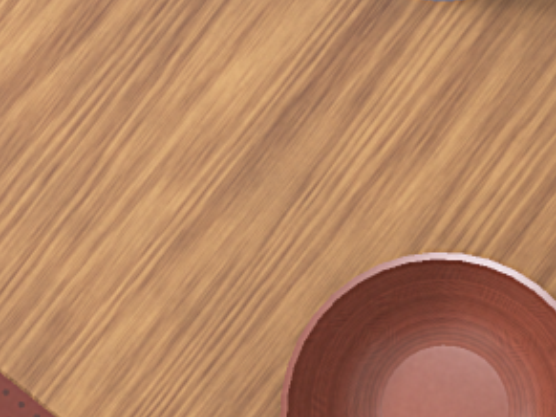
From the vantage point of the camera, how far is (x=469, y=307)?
791mm

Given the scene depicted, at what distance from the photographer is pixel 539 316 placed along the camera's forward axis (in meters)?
0.770

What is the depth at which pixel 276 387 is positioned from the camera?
81.5 centimetres

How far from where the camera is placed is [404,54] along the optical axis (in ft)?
2.674

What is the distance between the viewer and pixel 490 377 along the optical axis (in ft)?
2.613

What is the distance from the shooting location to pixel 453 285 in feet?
2.569
